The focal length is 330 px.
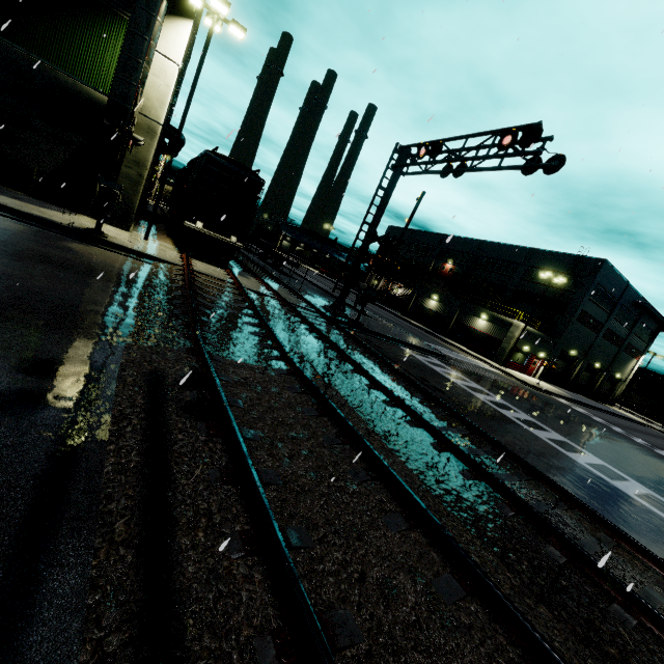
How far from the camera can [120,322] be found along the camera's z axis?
6441 mm

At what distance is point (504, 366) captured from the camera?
35.0 m

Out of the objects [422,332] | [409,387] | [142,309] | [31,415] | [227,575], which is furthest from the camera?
[422,332]

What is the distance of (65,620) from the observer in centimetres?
203

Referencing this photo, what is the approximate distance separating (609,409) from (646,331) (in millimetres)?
15531

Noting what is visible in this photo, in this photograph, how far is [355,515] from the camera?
378 cm

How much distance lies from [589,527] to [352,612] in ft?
18.9

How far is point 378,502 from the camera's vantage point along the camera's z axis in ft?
13.7

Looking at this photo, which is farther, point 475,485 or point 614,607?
point 475,485

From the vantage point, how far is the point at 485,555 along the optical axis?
4156mm

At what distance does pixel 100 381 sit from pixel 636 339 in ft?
209

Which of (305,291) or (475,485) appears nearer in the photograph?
(475,485)

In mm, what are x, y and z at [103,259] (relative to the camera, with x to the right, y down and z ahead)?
(-6993, -2204, 10148)

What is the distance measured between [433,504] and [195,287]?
373 inches

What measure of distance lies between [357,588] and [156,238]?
65.7ft

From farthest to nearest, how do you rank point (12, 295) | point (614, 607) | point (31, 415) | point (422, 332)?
point (422, 332) > point (12, 295) > point (614, 607) > point (31, 415)

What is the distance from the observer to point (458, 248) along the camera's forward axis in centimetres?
5347

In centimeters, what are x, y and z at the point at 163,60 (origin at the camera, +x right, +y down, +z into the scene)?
(-704, -1133, 1386)

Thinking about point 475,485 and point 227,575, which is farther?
point 475,485

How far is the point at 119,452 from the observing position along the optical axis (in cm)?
337

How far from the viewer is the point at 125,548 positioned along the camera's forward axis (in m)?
2.50

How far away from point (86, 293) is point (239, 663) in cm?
747

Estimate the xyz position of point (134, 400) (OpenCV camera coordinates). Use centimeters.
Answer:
(-253, 88, 425)
